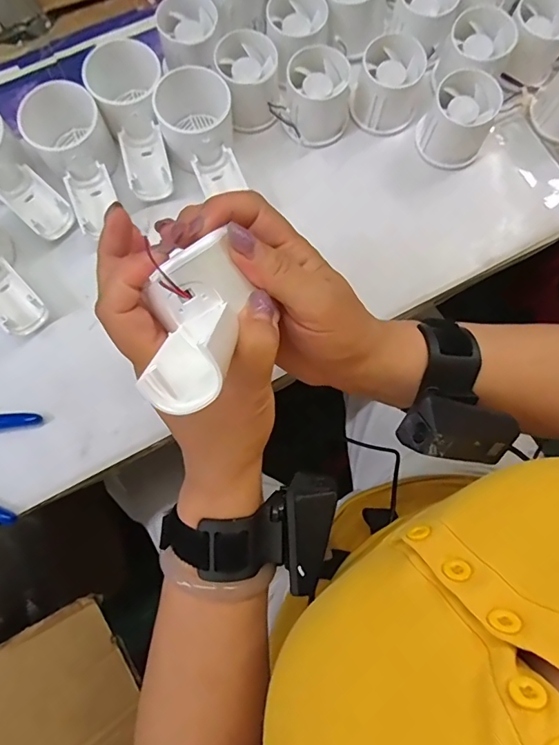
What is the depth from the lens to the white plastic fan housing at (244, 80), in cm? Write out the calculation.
Opposite edges: (236, 29), (267, 128)
Real size parallel to the image plane ~ 8.7 cm
Apparent size = sqrt((267 - 236)**2 + (128 - 29)**2) = 104 px
Focal length ~ 460 px
Depth = focal length * real size / apparent size = 460 * 8.7 / 104 = 38.5 cm
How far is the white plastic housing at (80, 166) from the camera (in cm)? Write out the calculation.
Opposite edges: (22, 99), (102, 224)
Real size parallel to the image plane ~ 12.1 cm
Apparent size = sqrt((102 - 22)**2 + (224 - 99)**2) = 148 px
Depth = focal length * real size / apparent size = 460 * 12.1 / 148 = 37.6 cm
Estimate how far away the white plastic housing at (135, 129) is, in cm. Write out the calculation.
Opposite edges: (106, 42), (172, 194)
Real size parallel to the image plane ~ 13.6 cm
Apparent size = sqrt((172 - 106)**2 + (194 - 42)**2) = 166 px
Depth = focal length * real size / apparent size = 460 * 13.6 / 166 = 37.7 cm
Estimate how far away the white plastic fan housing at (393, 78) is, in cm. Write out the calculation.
Opposite edges: (405, 34), (373, 134)
Real size parallel to the image plane ~ 8.8 cm
Apparent size = sqrt((405 - 373)**2 + (134 - 34)**2) = 105 px
Depth = focal length * real size / apparent size = 460 * 8.8 / 105 = 38.6 cm
